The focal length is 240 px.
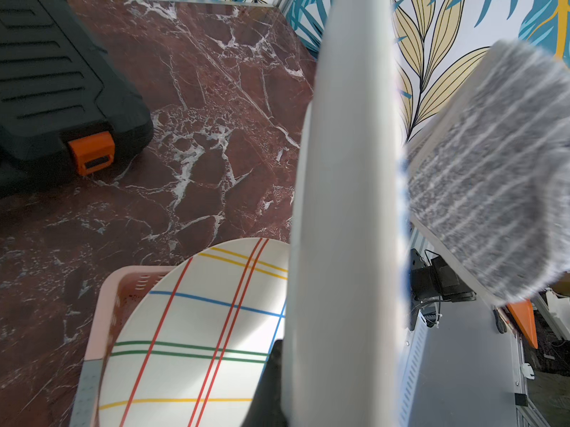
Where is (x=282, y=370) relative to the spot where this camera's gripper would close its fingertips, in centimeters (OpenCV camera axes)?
(-0.5, -0.6, -2.3)

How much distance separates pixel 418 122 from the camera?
2.187 feet

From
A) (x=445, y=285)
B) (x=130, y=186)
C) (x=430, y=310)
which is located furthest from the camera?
(x=430, y=310)

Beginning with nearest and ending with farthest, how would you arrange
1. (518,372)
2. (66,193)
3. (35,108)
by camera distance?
(35,108) → (66,193) → (518,372)

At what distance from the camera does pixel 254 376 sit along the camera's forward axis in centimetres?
27.8

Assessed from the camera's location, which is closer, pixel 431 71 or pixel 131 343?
pixel 131 343

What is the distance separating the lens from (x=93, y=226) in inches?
11.05

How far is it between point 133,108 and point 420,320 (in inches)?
25.59

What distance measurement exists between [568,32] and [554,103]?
22.90 inches

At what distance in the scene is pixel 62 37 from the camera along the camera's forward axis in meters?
0.257

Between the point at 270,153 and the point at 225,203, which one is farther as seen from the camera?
the point at 270,153

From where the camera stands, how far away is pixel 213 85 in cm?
44.9

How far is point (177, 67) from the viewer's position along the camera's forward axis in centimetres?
42.1

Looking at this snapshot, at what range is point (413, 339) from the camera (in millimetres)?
504

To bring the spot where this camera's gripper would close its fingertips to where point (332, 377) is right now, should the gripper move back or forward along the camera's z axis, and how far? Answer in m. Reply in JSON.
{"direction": "back", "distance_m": 0.043}

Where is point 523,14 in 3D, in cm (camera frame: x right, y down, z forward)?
(48.7, -38.0, 46.3)

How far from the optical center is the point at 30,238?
0.250 m

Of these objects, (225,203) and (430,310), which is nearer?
(225,203)

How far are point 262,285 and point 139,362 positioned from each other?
0.127m

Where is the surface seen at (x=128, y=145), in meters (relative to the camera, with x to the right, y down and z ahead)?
(-0.179, -0.074, 0.285)

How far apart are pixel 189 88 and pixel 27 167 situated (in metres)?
0.265

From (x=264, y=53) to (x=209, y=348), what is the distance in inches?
23.03

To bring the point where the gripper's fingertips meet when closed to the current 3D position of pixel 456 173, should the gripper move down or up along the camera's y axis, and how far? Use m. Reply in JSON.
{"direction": "up", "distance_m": 0.077}

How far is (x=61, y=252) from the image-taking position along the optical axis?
0.259 meters

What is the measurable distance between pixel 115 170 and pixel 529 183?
1.326 ft

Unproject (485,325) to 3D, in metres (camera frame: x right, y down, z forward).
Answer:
(0.613, 0.319, 0.701)

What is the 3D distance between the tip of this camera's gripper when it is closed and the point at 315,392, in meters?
0.041
